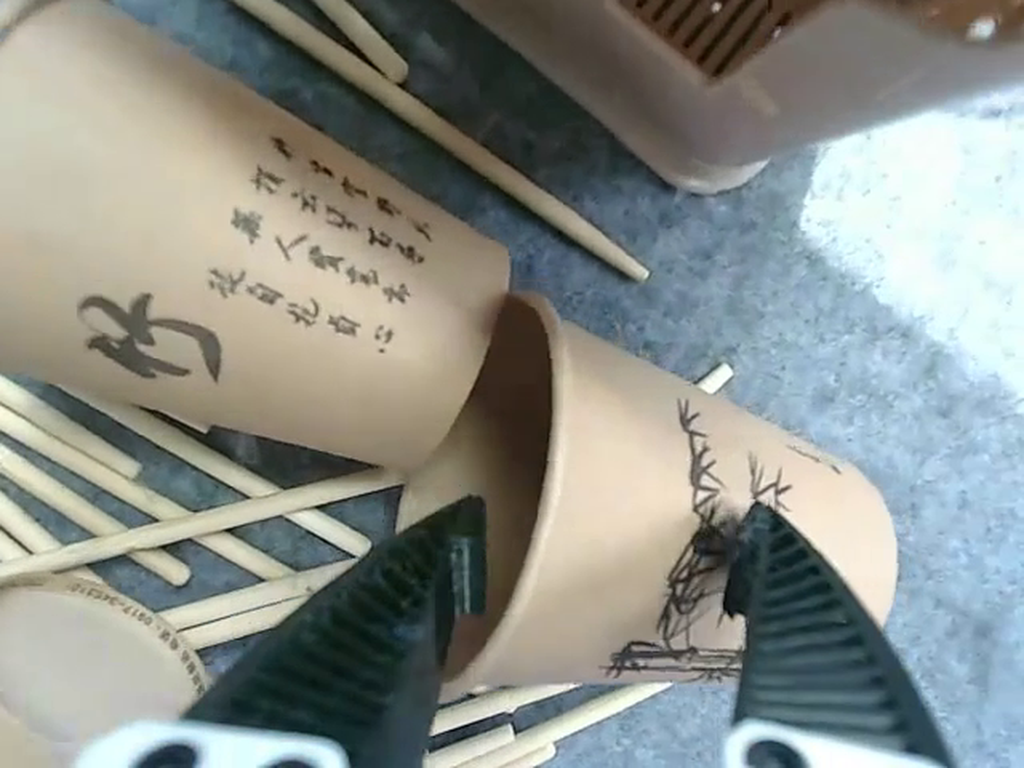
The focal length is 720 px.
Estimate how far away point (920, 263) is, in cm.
18.8
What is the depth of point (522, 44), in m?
0.167
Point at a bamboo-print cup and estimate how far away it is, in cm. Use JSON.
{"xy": [208, 263], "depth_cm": 11.3}
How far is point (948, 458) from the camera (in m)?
0.196
